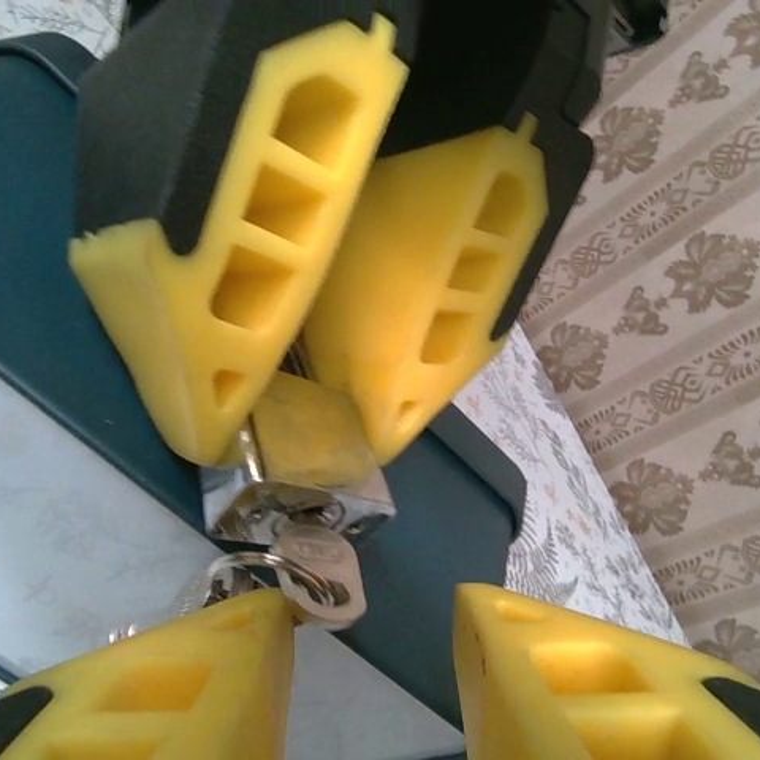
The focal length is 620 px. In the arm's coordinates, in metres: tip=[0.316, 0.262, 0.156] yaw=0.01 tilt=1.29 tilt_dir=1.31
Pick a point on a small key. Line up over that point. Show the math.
Small key: at (315, 547)
Spot straight below the gripper: (375, 615)
Error right in the picture ≈ -0.011 m
Error up in the picture ≈ 0.008 m
Picture right, in the arm's axes = (cos(yaw), sin(yaw)) = (cos(0.01), sin(0.01)) = (1.000, 0.010)
Picture up, in the arm's axes = (-sin(yaw), cos(yaw)) = (-0.010, 1.000)
Move = error right × picture right + error up × picture up = -0.011 × (1.000, 0.010) + 0.008 × (-0.010, 1.000) = (-0.011, 0.008) m
Target = tip + move = (0.316, 0.262) + (-0.011, 0.008) = (0.305, 0.270) m
Distance to move = √((-0.011)² + 0.008²) = 0.014 m
Lined up already (within 0.02 m)? 0.014 < 0.02, so yes
